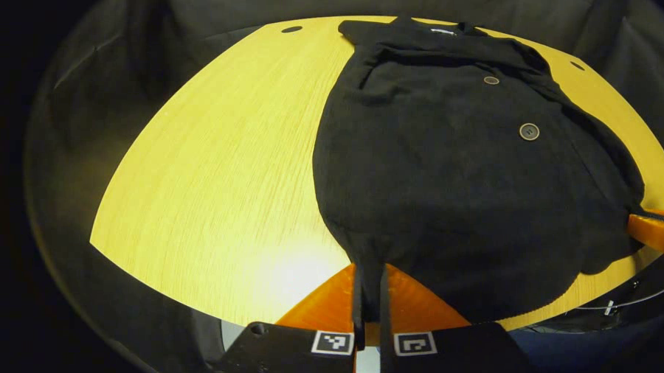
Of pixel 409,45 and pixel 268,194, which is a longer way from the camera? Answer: Pixel 409,45.
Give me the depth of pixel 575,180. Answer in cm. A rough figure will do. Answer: 12 centimetres.
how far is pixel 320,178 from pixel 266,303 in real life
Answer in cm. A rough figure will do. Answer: 11 centimetres.
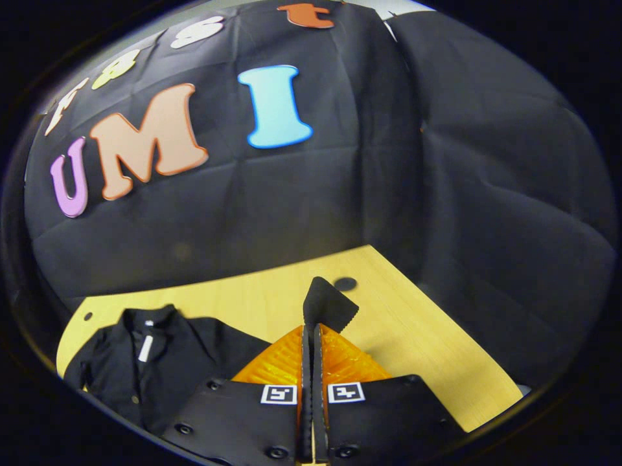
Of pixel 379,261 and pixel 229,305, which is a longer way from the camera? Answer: Pixel 379,261.
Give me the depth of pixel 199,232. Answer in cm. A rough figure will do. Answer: 53 centimetres.
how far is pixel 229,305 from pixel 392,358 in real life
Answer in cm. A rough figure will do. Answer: 35 centimetres.
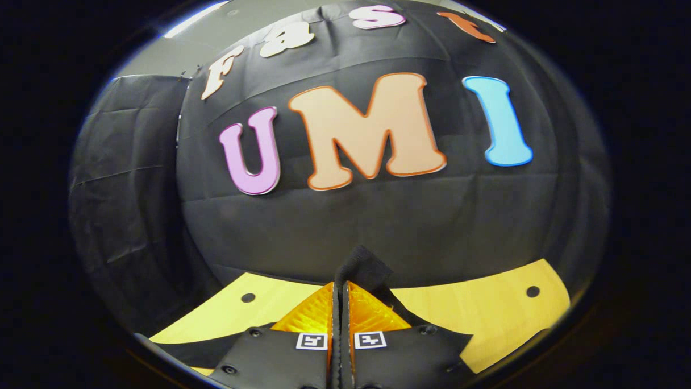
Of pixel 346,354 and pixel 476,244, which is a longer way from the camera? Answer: Pixel 476,244.
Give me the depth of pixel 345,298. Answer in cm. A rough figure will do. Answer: 10 centimetres.
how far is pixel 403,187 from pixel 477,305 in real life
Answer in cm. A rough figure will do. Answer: 40 centimetres.
